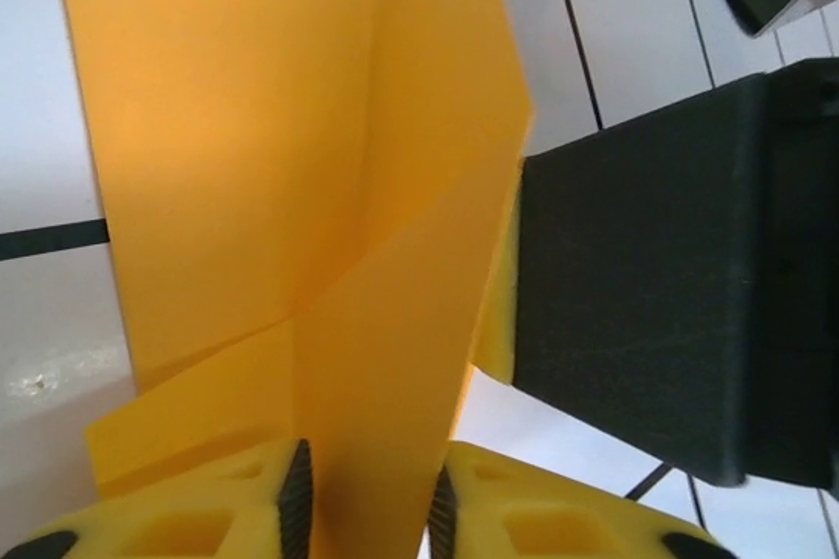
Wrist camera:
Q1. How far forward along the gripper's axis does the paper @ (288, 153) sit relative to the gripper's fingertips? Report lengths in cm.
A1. 4.8 cm

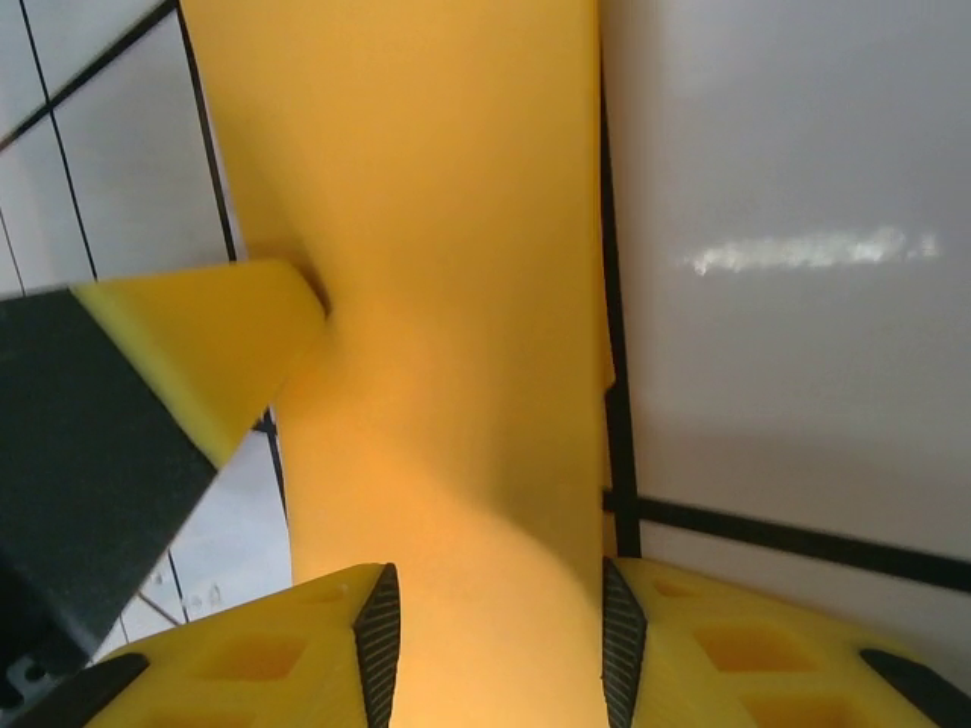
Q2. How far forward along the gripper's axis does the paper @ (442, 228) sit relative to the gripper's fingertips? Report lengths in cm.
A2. 2.9 cm

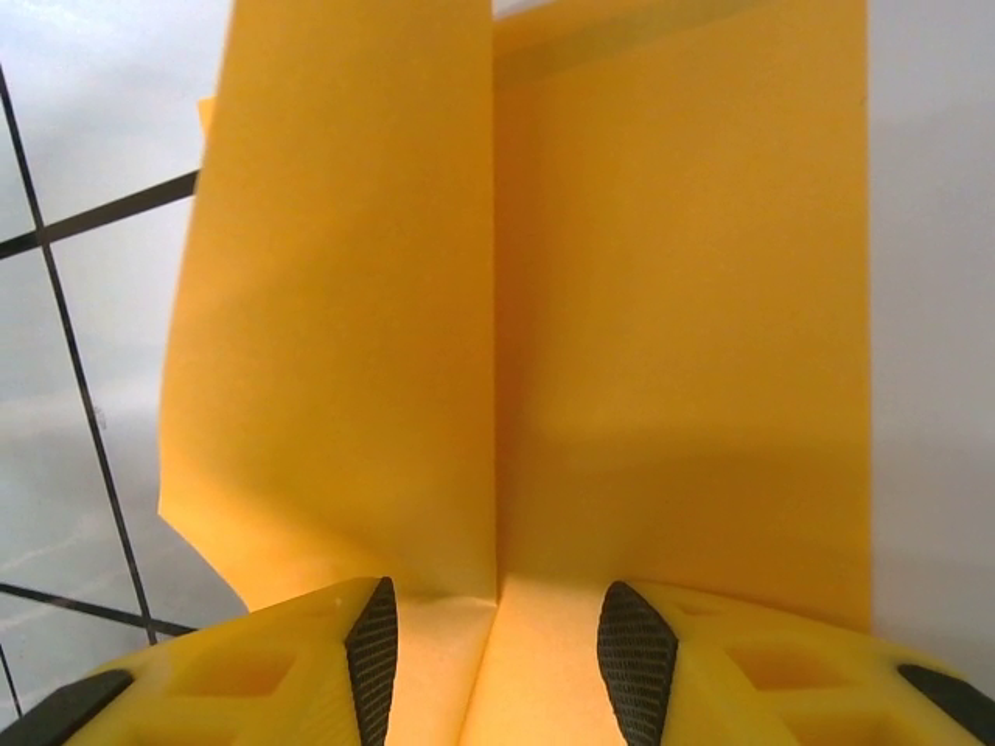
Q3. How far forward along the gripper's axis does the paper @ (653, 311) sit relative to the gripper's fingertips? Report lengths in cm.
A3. 0.7 cm

